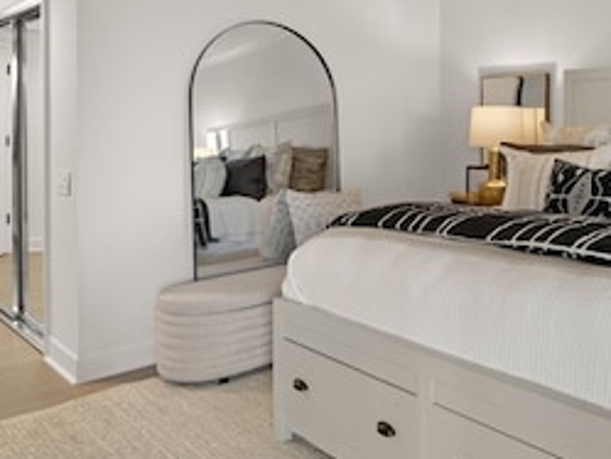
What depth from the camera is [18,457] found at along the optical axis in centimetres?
328

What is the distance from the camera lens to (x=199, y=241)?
170 inches

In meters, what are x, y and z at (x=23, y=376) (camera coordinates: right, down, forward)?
(-1.38, 0.73, 4.26)

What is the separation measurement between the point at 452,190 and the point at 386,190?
54cm

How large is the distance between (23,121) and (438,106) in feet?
9.07

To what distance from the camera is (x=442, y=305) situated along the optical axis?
2185 mm

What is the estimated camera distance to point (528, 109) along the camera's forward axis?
4.13 metres

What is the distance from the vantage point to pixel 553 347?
1.82m

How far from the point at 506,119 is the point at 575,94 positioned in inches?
18.6

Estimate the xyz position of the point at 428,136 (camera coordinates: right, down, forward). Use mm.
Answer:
(947, -720, 5198)

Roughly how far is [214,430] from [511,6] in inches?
126

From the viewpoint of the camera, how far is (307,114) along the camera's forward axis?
459cm

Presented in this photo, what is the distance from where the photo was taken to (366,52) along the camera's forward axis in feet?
15.7

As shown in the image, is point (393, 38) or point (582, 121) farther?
point (393, 38)

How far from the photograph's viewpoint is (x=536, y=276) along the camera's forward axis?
6.32ft

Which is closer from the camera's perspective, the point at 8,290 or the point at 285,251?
the point at 285,251

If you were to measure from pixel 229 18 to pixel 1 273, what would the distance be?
288cm

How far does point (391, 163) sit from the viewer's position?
504 centimetres

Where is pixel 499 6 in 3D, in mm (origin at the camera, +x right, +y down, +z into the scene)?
(1364, -1596, 4598)

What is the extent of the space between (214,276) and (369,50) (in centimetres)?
183
